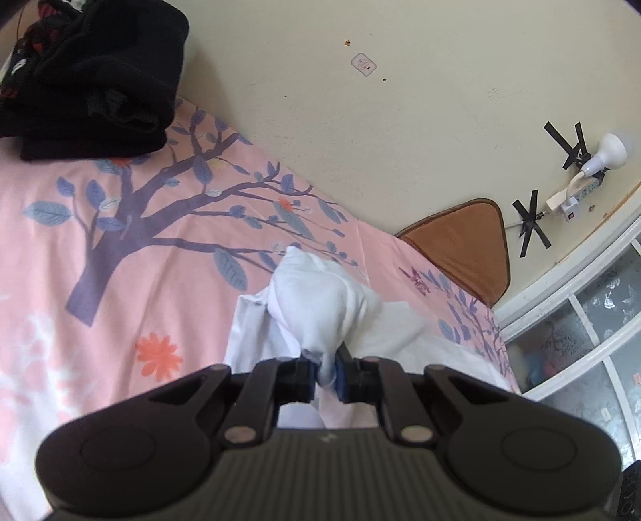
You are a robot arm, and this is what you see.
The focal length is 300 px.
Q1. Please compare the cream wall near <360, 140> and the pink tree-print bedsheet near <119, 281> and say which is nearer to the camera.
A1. The pink tree-print bedsheet is in front.

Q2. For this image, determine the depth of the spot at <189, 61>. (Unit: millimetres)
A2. About 326 mm from the camera.

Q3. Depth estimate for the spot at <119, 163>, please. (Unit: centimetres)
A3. About 23 cm.

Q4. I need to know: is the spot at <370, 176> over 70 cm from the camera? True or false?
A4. false

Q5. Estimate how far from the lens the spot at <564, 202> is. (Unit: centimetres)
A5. Maybe 49 cm.

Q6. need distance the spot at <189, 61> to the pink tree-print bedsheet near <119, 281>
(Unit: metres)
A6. Best guess: 0.36 m.

